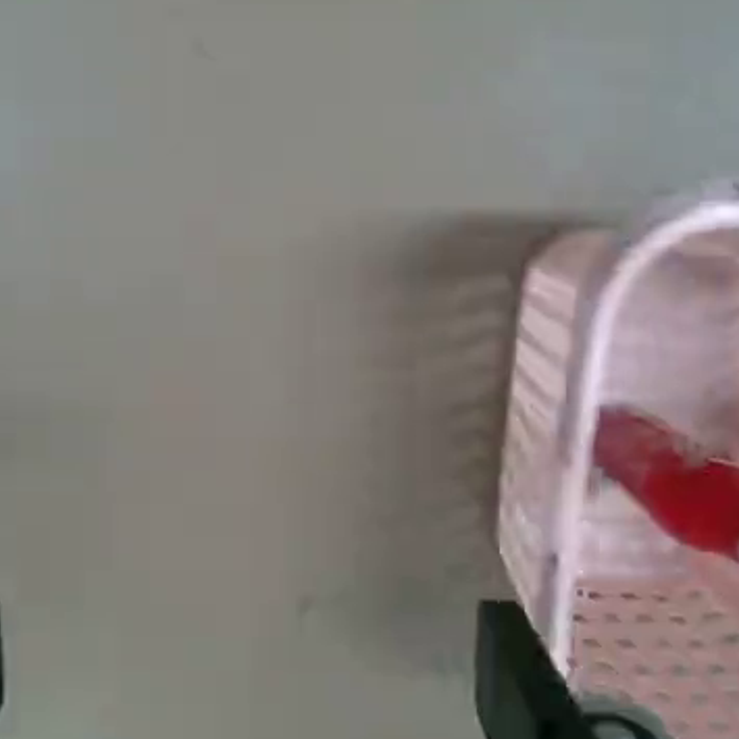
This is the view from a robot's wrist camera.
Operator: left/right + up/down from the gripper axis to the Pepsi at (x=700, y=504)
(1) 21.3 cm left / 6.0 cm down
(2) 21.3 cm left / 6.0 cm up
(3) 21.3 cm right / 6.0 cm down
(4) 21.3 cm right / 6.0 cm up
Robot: 3
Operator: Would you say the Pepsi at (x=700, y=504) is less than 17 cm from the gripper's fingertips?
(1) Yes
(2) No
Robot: 2
